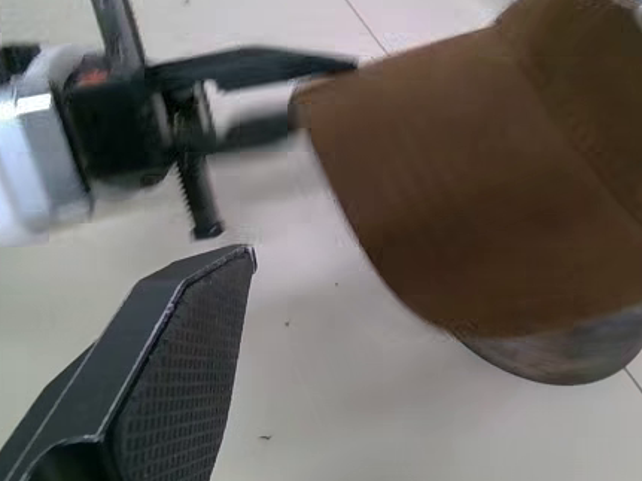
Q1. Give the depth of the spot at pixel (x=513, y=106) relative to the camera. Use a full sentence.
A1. Seen from the camera, the spot at pixel (x=513, y=106) lies at a depth of 21.5 cm.

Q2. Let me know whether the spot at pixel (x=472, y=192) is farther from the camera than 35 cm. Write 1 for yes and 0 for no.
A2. 0

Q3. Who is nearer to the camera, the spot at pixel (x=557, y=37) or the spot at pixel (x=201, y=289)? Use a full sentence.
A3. In the depth comparison of the spot at pixel (x=557, y=37) and the spot at pixel (x=201, y=289), the closer one is the spot at pixel (x=201, y=289).

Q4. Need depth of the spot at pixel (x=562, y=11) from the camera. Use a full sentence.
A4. The estimated depth of the spot at pixel (x=562, y=11) from the camera is 20.7 cm.

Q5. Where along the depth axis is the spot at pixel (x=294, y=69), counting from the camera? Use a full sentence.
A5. The distance between the lens and the spot at pixel (x=294, y=69) is 23.3 cm.

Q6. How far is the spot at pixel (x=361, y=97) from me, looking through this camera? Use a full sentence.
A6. From the lens, the spot at pixel (x=361, y=97) is about 22.6 cm away.

